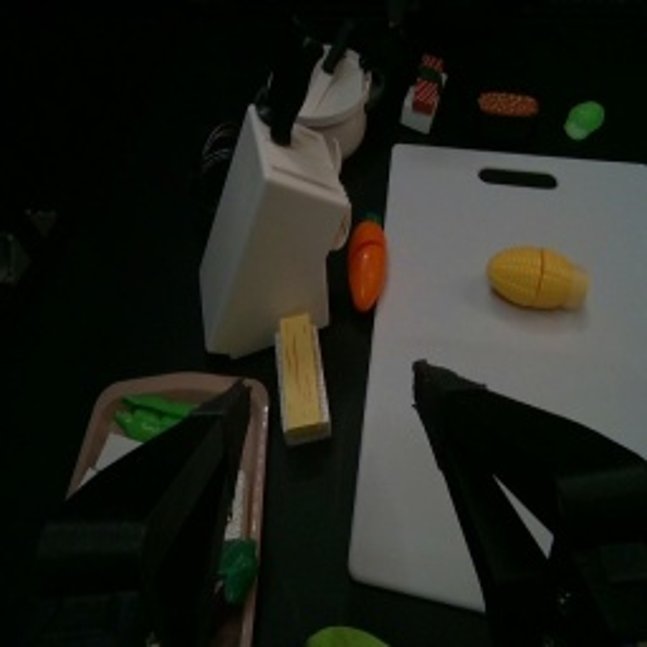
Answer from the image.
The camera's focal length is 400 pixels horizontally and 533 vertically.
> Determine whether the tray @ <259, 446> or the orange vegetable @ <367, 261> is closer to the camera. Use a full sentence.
Of the tray @ <259, 446> and the orange vegetable @ <367, 261>, the camera is closer to the tray.
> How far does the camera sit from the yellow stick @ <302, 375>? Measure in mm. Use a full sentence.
The camera sees the yellow stick @ <302, 375> at a depth of 301 mm.
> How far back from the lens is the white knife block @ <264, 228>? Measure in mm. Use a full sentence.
The distance between the lens and the white knife block @ <264, 228> is 266 mm.
